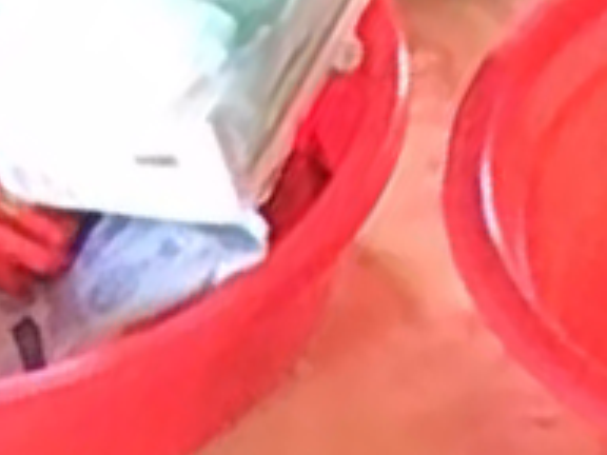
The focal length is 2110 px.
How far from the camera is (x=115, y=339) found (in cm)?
69.3

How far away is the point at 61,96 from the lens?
712 mm

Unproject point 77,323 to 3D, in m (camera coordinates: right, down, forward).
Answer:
(-0.075, 0.032, 0.713)

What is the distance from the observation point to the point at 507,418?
760 millimetres

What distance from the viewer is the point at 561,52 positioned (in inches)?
30.58

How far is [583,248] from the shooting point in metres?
0.774

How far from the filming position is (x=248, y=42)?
2.234 feet

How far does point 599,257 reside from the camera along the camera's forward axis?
776 mm

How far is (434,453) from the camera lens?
0.751 meters

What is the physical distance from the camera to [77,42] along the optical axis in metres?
0.707
